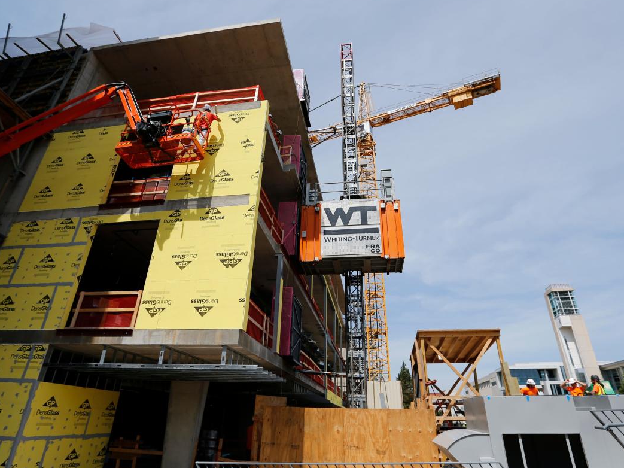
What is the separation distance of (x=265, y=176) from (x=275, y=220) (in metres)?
3.58

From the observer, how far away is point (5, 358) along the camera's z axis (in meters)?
10.4

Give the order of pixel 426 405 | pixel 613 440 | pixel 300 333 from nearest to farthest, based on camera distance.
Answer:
pixel 613 440 → pixel 426 405 → pixel 300 333

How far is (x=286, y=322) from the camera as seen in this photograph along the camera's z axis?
13862 millimetres

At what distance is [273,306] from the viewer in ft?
43.6

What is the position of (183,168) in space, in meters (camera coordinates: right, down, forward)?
(-4.51, -2.31, 12.78)

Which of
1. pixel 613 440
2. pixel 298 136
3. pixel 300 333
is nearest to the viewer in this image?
pixel 613 440

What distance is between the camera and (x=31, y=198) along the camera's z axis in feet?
43.7

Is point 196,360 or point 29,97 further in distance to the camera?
point 29,97

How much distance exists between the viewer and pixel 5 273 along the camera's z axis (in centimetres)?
1184

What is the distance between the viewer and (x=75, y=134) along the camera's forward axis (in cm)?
1465

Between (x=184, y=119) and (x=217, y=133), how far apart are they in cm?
154

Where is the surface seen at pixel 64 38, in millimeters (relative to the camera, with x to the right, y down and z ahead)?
(-12463, -9864, 18187)

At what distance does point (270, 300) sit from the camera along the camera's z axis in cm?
2218

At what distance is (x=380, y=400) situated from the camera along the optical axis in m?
26.8

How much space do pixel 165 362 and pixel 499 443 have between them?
401 inches

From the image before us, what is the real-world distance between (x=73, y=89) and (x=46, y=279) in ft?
29.6

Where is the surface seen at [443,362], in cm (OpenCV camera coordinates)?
(523, 509, 1451)

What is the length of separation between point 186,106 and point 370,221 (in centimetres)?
926

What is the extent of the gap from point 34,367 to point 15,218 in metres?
5.94

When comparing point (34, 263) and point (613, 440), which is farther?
point (34, 263)

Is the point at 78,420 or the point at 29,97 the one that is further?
the point at 29,97

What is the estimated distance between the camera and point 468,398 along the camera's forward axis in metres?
8.51
